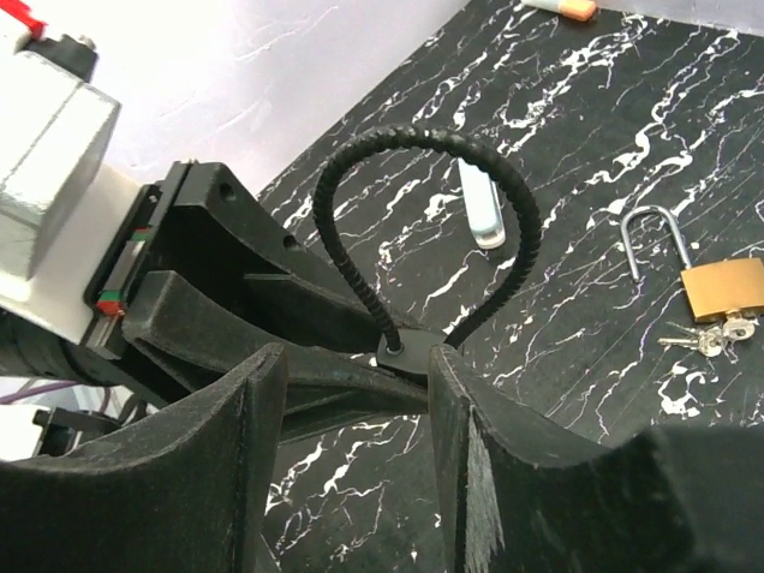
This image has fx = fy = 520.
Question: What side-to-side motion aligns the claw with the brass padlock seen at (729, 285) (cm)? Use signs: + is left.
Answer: -28.0

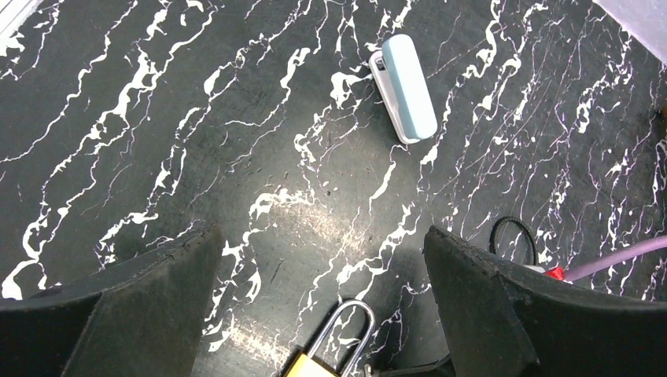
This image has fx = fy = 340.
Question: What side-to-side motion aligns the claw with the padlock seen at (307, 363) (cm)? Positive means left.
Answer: +1.6

